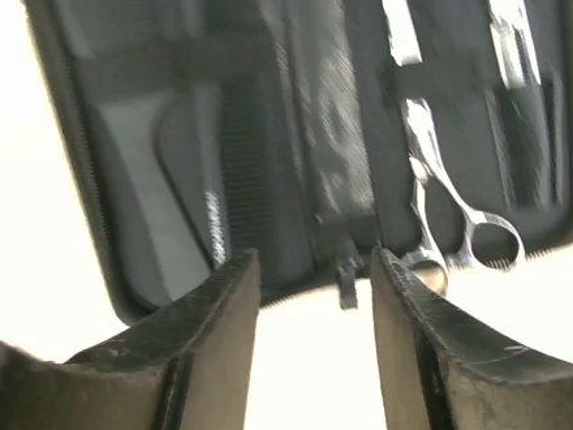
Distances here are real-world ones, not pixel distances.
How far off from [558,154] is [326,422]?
170mm

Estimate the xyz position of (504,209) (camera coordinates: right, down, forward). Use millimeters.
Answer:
(94, -3, 216)

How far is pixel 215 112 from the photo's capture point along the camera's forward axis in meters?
0.21

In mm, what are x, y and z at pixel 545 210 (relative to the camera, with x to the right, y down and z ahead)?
(111, -2, 213)

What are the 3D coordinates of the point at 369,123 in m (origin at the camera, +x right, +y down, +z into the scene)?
(0.035, -0.039, 0.213)

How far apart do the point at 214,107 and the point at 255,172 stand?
0.03 metres

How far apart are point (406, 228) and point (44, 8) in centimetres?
17.0

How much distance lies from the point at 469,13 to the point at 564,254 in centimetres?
11.8

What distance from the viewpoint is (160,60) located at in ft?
0.67

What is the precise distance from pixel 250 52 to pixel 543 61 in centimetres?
11.8

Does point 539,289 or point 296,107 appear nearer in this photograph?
point 296,107

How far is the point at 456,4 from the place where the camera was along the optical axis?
0.646 feet

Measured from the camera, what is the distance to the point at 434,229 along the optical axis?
0.729 feet

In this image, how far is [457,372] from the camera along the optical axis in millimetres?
61

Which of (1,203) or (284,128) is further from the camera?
(1,203)

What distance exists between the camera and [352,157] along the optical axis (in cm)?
21.8

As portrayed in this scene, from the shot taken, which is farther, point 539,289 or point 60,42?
point 539,289

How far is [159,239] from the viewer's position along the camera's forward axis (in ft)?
0.72

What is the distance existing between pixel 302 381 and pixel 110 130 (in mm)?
149

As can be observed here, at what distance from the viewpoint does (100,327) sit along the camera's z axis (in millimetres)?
258

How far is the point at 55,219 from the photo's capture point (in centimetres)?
24.4

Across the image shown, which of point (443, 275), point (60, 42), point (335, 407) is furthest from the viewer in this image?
point (335, 407)

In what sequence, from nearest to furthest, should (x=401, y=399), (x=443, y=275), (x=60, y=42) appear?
(x=401, y=399)
(x=60, y=42)
(x=443, y=275)
